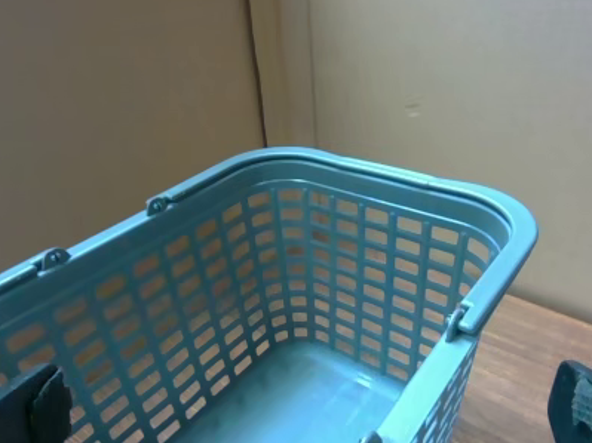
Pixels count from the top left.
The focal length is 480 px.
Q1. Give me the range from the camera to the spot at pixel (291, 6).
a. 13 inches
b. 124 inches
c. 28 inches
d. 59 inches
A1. c

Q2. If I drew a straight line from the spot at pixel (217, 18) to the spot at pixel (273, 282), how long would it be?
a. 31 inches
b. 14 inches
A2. b

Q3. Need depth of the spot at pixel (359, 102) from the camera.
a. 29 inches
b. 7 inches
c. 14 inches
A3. a

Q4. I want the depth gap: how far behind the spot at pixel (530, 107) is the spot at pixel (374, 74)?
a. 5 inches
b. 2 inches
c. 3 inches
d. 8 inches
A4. a

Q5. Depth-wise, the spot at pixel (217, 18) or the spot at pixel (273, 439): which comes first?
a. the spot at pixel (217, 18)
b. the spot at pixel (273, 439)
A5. b

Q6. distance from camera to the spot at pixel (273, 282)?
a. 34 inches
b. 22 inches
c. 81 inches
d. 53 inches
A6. b

